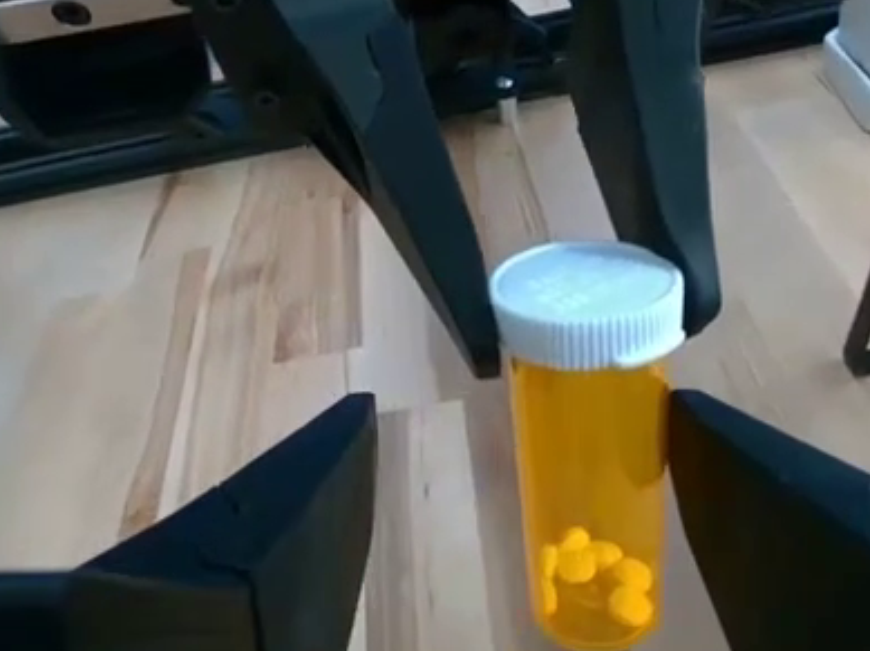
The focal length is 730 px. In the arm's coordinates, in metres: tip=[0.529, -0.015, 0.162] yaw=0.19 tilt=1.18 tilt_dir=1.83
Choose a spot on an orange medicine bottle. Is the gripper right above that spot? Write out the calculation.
Orange medicine bottle: pixel (596, 479)
Going straight down, the gripper lands at: (533, 418)
Offset right in the picture ≈ 0.008 m
Offset up in the picture ≈ -0.013 m
Picture right, in the arm's axes = (cos(yaw), sin(yaw)) = (cos(0.19), sin(0.19)) = (0.982, 0.189)
Picture up, in the arm's axes = (-sin(yaw), cos(yaw)) = (-0.189, 0.982)
Move = offset right * picture right + offset up * picture up = 0.008 * (0.982, 0.189) + (-0.013) * (-0.189, 0.982) = (0.010, -0.011) m
New position = tip + move = (0.529, -0.015) + (0.010, -0.011) = (0.539, -0.026) m
Distance to move = sqrt(0.010^2 + (-0.011)^2) = 0.015 m
Lined up (within 0.02 m)? 0.015 < 0.02, so yes
